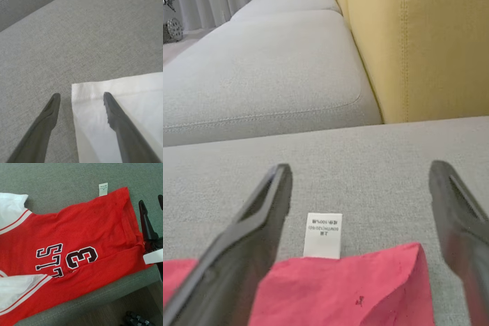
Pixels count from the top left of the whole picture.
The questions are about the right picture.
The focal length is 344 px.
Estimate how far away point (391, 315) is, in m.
0.20
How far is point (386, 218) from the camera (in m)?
0.28
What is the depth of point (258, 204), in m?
0.09
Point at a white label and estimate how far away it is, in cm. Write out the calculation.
Location: (322, 234)
Opposite edges: (321, 257), (324, 213)
Apparent size = sqrt((324 - 321)^2 + (257 - 213)^2) = 44 px
Real size ≈ 3.0 cm
Distance from the camera = focal length * real size / apparent size = 344 * 3.0 / 44 = 23.5 cm
